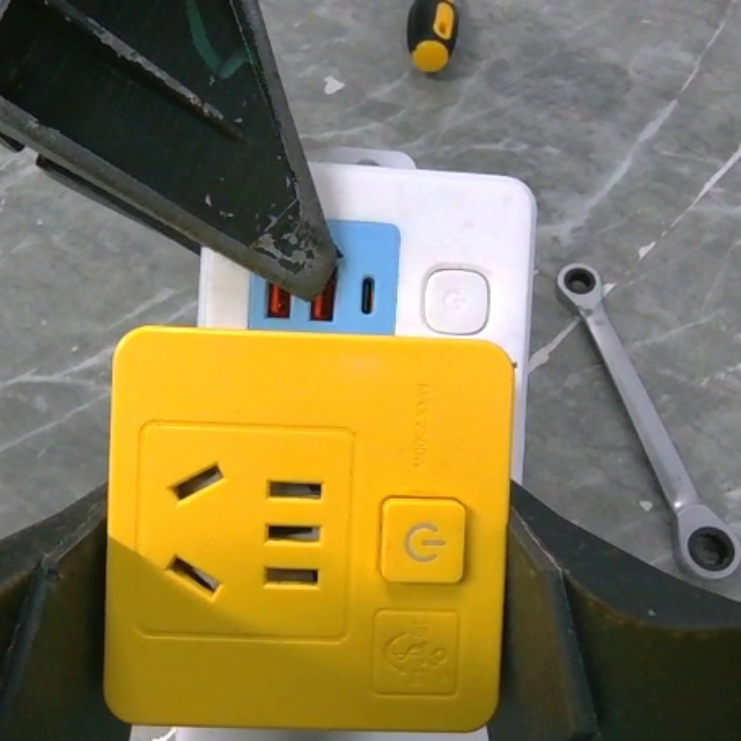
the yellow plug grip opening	0.057 metres
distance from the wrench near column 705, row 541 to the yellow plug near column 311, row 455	0.218 metres
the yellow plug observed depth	0.101 metres
